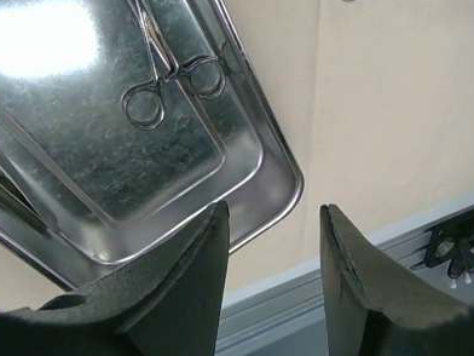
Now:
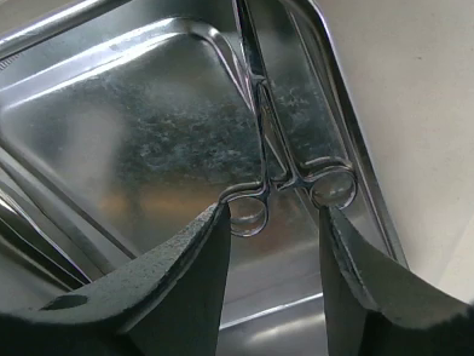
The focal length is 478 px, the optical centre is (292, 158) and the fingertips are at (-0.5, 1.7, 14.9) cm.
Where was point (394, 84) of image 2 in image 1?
out of view
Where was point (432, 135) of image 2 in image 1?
[267, 20]
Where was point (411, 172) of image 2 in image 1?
[260, 58]
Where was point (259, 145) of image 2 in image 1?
[146, 43]
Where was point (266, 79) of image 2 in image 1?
out of view
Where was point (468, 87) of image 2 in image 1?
out of view
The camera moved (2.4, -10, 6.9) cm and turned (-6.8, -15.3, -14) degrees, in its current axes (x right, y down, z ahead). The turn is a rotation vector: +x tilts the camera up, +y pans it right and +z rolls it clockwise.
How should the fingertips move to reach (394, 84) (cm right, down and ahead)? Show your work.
Same point in image 1: out of view, so can't triangulate
Estimated depth ≈ 18.5 cm
Right of the camera = (x - centre x) × depth / focal length = (394 - 292) × 18.5 / 478 = 3.9 cm
Down from the camera = (y - centre y) × depth / focal length = (84 - 158) × 18.5 / 478 = -2.9 cm
Offset = (right, down, depth) - fingertips = (3.9, -2.9, 18.5) - (-0.5, 1.7, 14.9) = (4.4, -4.6, 3.6) cm
Would the fingertips close on that exact spot? no
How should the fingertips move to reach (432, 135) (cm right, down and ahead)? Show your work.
Same point in image 1: (267, 20)
Lens distortion: small
Without the rotation = (267, 20) rotated by (6.8, 15.3, 14) degrees = (442, -35)
Disparity in y = -35 - 135 = -170 px
Pixels from centre = -35 - 158 = -193 px
Depth = (focal length × move down - pixels from centre × move ahead) / disparity = (478 × (-10) - (-193) × 6.9) / (-170) = (-4780 - (-1331.7)) / (-170) = -3448.3 / (-170) = 20.3 cm
Right of the camera = (x - centre x) × depth / focal length = (432 - 292) × 20.3 / 478 = 5.9 cm
Down from the camera = (y - centre y) × depth / focal length = (135 - 158) × 20.3 / 478 = -1.0 cm
Offset = (right, down, depth) - fingertips = (5.9, -1.0, 20.3) - (-0.5, 1.7, 14.9) = (6.4, -2.7, 5.4) cm
Would the fingertips close on that exact spot? no
